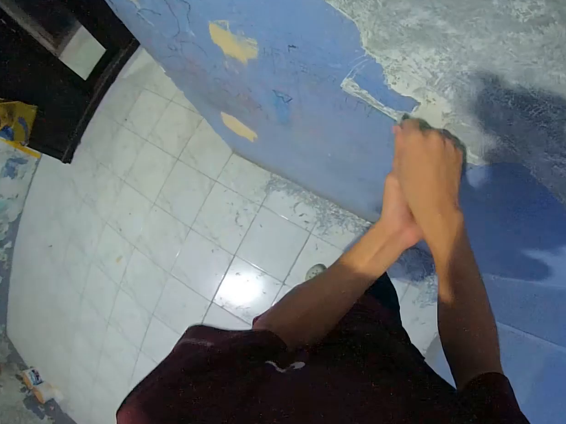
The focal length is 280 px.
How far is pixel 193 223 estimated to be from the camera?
1.527 metres

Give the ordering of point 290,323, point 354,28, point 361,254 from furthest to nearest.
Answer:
point 290,323 > point 361,254 > point 354,28

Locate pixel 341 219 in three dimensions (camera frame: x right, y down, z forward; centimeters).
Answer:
(30.1, 3.6, 141.8)

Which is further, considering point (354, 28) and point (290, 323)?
point (290, 323)

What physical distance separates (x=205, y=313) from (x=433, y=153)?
1.447 metres

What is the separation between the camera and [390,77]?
0.971 feet

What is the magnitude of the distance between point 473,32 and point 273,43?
277 millimetres

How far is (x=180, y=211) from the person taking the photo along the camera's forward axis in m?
1.542

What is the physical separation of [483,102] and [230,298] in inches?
56.49

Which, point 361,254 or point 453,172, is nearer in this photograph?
point 453,172

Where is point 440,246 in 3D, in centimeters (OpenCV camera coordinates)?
(17.4, 3.9, 27.8)

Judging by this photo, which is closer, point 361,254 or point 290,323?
point 361,254

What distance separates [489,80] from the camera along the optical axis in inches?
7.78

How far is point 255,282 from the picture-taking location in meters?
1.444

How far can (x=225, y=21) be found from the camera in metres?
0.352

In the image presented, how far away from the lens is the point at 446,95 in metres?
0.263

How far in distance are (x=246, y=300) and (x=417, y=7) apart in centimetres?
144.7

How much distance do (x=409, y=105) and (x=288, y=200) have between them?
114.4 centimetres

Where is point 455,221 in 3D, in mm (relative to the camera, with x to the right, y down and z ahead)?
(189, 12, 269)

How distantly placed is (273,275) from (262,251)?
0.141 meters

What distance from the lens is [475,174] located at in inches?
14.43

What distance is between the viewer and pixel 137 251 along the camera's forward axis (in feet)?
5.042

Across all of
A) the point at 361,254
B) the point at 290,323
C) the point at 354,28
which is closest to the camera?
the point at 354,28
